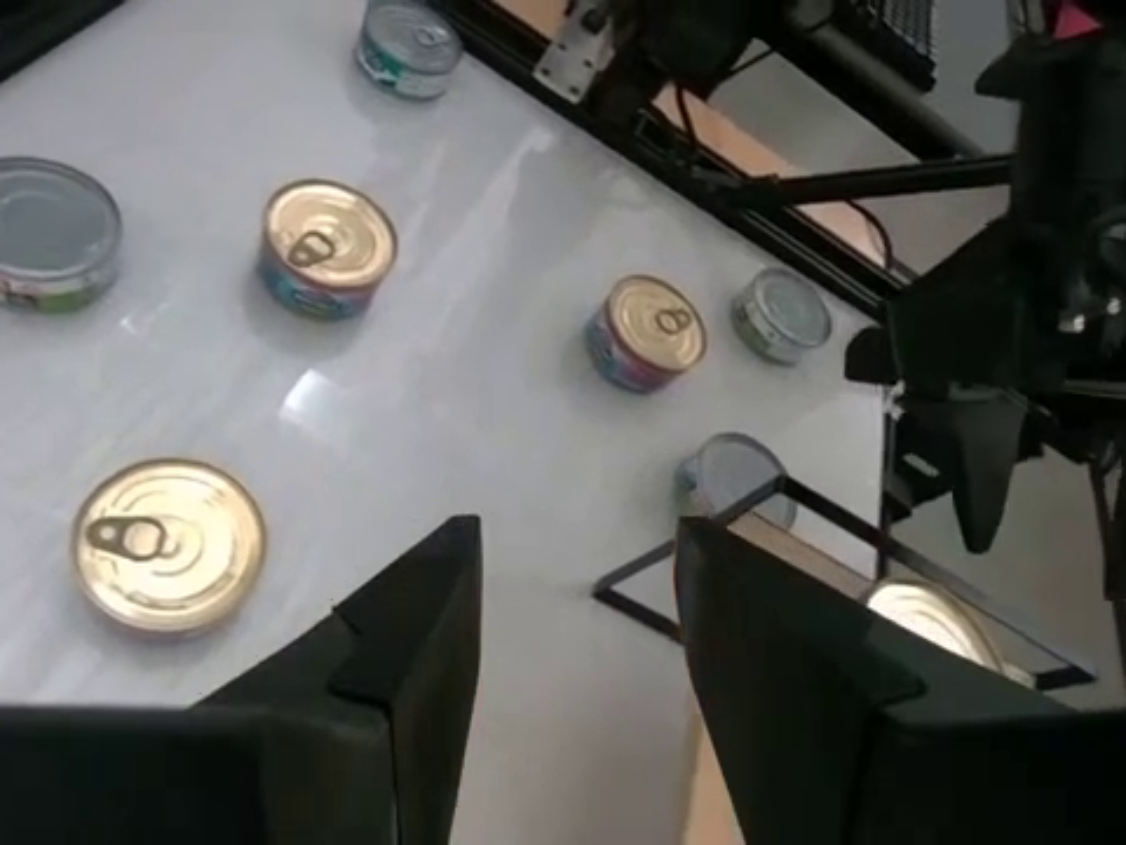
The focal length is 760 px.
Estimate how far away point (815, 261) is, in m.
0.77
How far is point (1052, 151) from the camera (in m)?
0.28
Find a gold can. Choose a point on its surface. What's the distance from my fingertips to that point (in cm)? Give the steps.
Where the fingertips would meet: at (578, 563), depth ≈ 11.0 cm
Gold can: at (170, 536), depth ≈ 36.1 cm
Ahead = object depth − fingertip depth = 36.1 − 11.0 = 25.1 cm
Right of the fingertips ≈ -17.1 cm
Down from the fingertips ≈ 3.1 cm
Total distance = √(ahead² + right² + down²) = √(25.1² + (-17.1)² + 3.1²) = 30.5 cm
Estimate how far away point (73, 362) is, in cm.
42.1
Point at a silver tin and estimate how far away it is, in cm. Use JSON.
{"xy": [29, 214], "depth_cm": 41.4}
